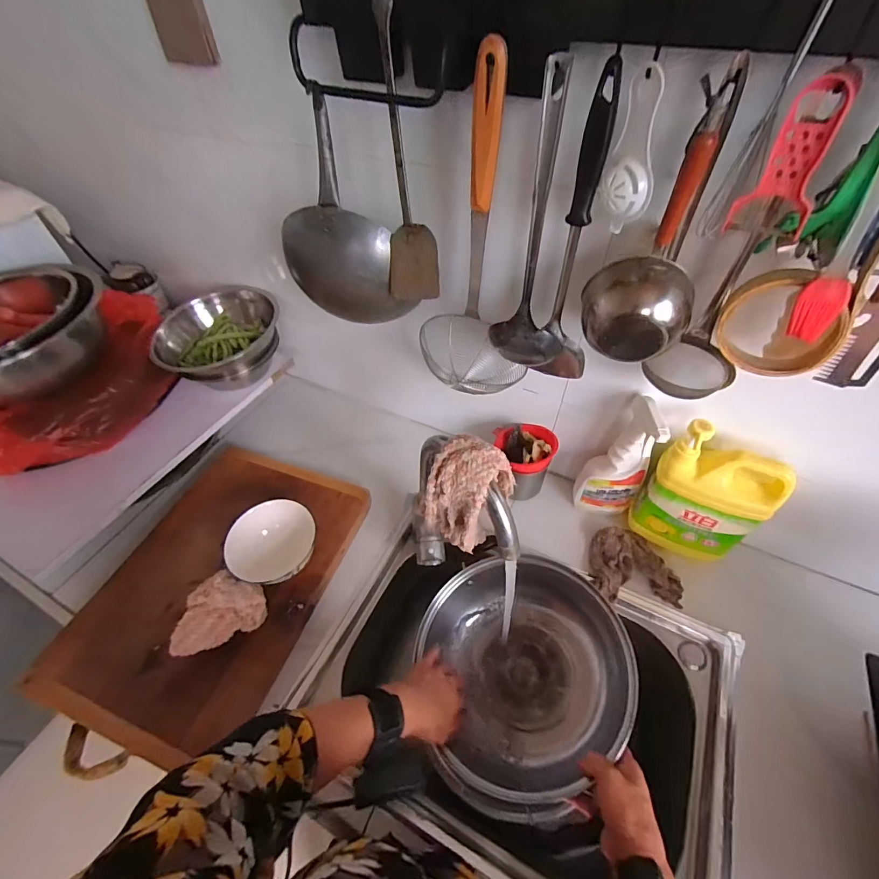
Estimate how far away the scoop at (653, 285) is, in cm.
36.6
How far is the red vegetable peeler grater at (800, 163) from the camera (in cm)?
30.7
